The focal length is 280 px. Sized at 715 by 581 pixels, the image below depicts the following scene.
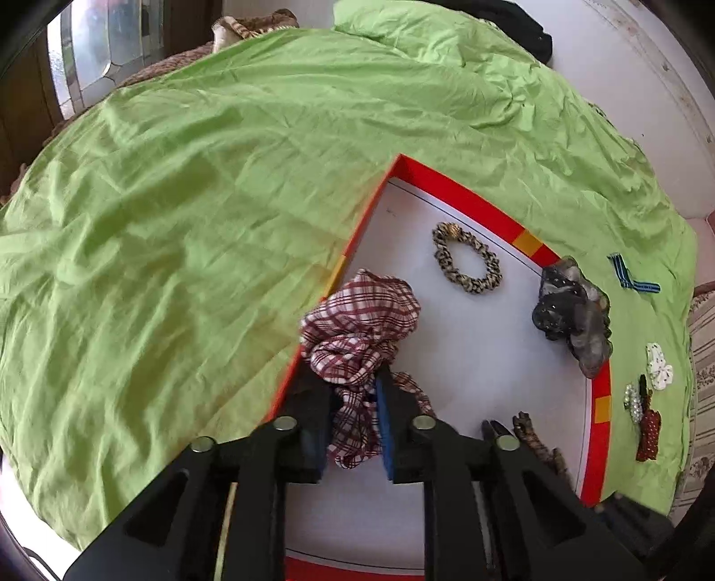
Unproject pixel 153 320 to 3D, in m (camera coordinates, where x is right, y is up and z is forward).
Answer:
(-0.104, -0.011, 0.114)

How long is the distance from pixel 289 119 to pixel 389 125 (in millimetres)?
108

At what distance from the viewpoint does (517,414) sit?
153mm

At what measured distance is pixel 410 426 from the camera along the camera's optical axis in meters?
0.076

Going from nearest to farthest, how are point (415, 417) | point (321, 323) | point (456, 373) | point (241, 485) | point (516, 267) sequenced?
point (241, 485)
point (415, 417)
point (321, 323)
point (456, 373)
point (516, 267)

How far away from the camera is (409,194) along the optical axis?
20.5 centimetres

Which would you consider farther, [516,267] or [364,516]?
[516,267]

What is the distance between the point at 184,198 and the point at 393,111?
0.256m

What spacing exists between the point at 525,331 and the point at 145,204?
286 mm

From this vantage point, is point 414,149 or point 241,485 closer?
point 241,485

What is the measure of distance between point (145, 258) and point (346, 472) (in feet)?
0.522

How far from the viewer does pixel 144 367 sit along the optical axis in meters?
0.102

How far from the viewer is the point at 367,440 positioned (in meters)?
0.099

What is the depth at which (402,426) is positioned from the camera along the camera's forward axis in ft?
0.251

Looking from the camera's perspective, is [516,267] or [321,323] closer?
[321,323]

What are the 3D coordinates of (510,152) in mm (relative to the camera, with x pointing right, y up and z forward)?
(247, 234, 344)

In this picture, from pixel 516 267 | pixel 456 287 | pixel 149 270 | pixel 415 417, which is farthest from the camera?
pixel 516 267

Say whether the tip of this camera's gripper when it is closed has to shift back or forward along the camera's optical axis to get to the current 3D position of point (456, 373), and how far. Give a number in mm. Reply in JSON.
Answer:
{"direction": "forward", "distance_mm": 24}

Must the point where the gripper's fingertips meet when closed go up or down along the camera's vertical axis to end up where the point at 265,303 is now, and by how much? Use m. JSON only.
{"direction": "up", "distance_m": 0.032}

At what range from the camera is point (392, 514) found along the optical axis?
111mm

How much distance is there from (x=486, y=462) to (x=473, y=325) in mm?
122

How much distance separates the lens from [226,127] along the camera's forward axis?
6.87 inches

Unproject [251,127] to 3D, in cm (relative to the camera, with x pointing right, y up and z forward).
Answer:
(-8.5, 14.1, 18.3)

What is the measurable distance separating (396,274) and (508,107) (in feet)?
1.383

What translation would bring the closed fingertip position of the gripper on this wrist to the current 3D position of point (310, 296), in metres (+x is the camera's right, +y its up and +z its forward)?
(-0.025, 0.036, 0.023)

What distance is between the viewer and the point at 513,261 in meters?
0.215

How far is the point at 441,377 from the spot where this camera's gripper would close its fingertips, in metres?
0.055
